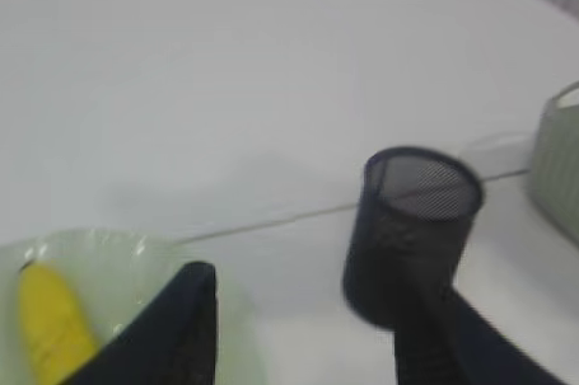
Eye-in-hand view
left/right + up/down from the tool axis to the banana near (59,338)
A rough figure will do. Left by 14cm / down by 16cm
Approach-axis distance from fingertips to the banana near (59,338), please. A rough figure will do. Approx. 19cm
